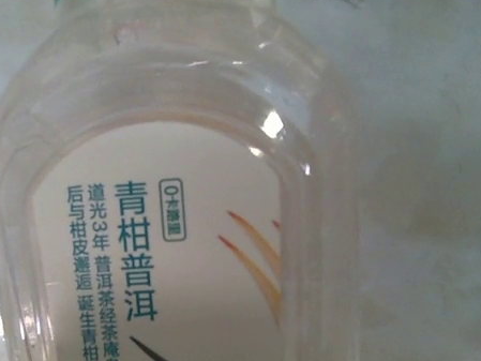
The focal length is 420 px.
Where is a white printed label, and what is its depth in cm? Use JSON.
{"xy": [155, 216], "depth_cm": 6.0}
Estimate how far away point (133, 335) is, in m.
0.06
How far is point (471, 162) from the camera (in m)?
0.10
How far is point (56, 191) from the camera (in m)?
0.06
